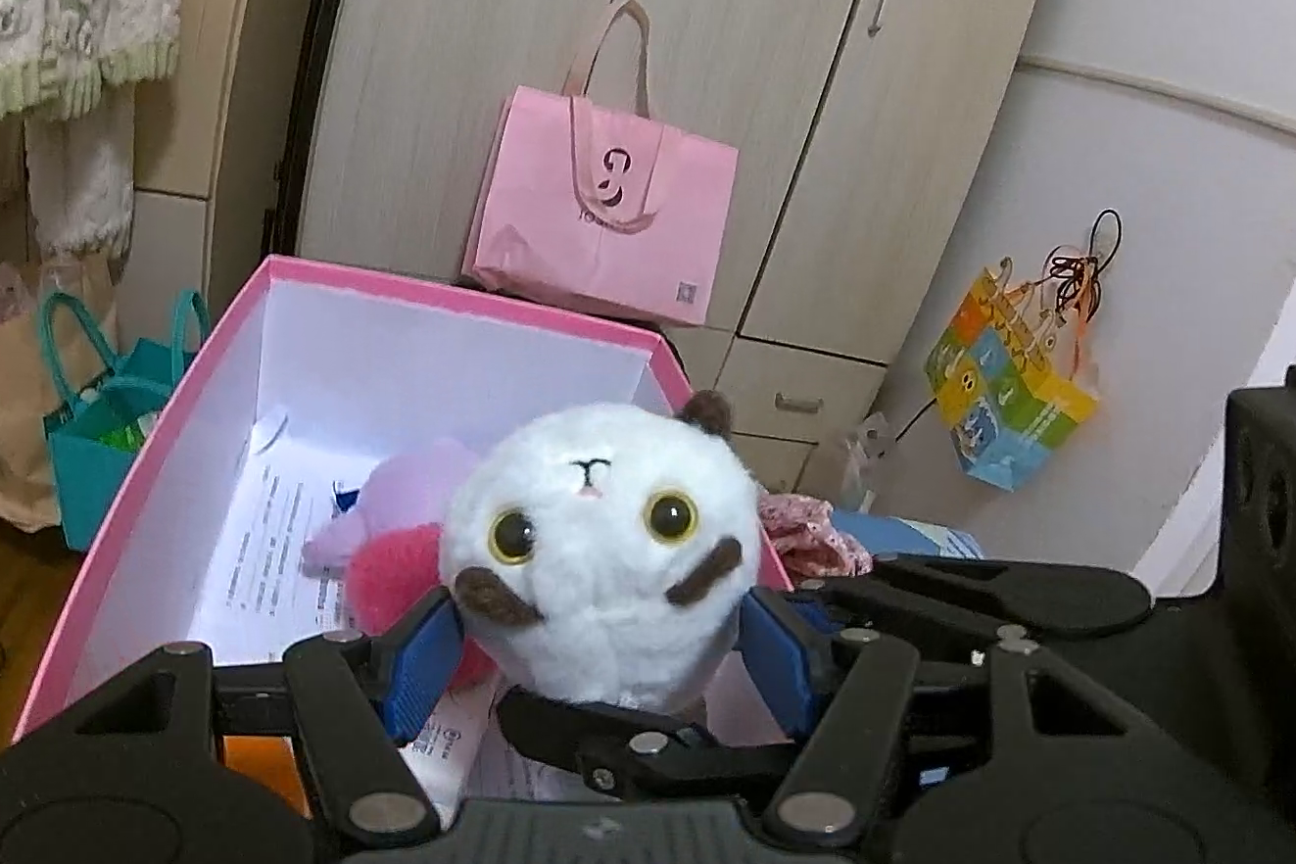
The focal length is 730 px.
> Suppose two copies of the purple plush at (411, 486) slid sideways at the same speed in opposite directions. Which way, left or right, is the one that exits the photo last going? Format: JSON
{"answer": "right"}
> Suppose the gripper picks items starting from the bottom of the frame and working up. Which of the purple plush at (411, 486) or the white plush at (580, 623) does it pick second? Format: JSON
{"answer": "the purple plush"}
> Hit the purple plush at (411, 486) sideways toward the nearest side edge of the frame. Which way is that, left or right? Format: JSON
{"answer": "left"}
